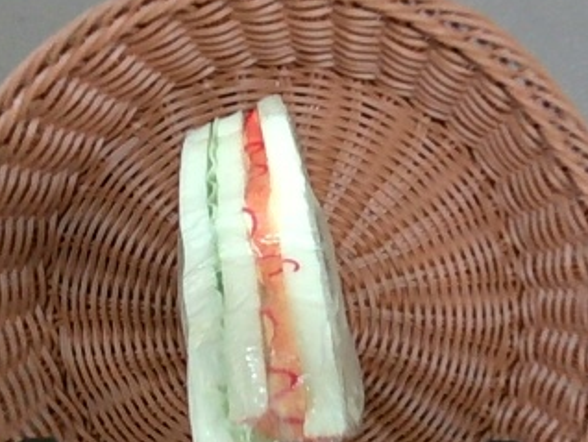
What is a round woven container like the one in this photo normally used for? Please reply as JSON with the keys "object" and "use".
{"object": "basket", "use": "holding or carrying items such as food"}
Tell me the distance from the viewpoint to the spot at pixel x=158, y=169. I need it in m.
0.330
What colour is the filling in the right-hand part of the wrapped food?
Orange-red
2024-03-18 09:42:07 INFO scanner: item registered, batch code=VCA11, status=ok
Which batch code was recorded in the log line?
VCA11
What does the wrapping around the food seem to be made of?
It seems to be made of thin, clear plastic.
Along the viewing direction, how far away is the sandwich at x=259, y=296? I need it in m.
0.236
